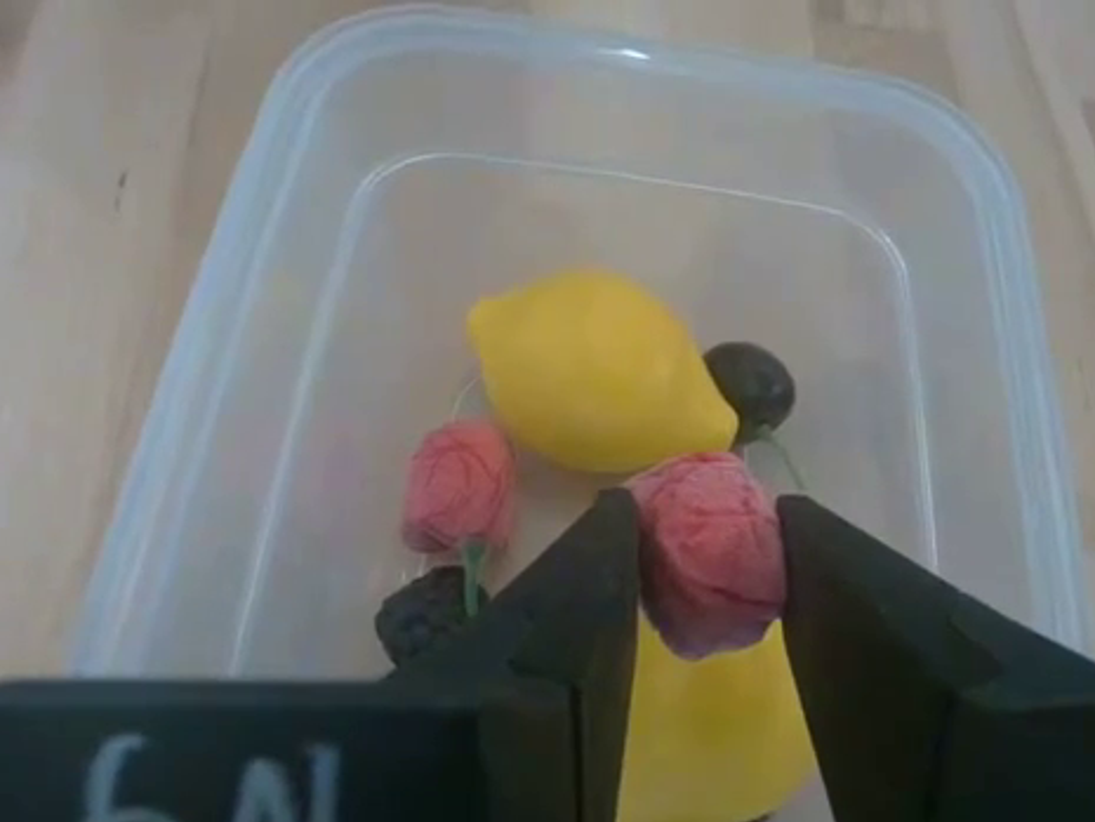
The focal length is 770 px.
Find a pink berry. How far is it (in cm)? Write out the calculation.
Position in the image: (707, 559)
Opposite edges: (696, 454), (724, 650)
Size in pixels = sqrt((724 - 696)^2 + (650 - 454)^2) = 198 px
Physical size: about 2.8 cm
Distance = focal length * physical size / size in pixels = 770 * 2.8 / 198 = 10.9 cm
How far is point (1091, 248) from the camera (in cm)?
24.2
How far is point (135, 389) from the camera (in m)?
0.190
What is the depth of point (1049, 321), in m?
0.230
